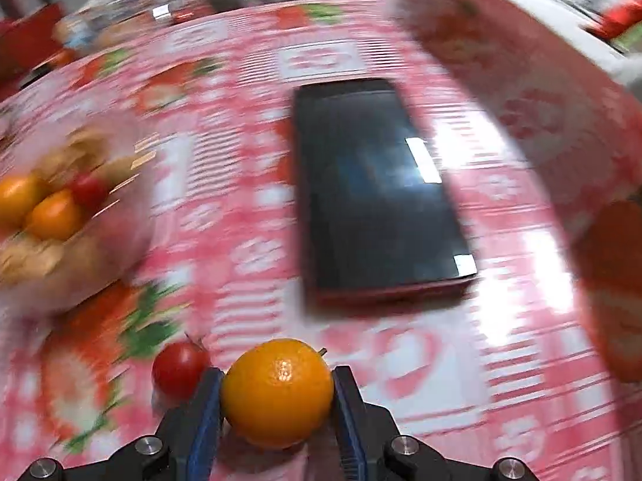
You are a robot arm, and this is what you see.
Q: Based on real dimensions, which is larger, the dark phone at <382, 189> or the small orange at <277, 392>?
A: The dark phone
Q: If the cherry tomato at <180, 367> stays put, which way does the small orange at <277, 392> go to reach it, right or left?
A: Left
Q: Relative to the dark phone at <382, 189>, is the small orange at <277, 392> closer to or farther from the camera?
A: Closer
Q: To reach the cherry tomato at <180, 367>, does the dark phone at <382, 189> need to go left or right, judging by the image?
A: Left
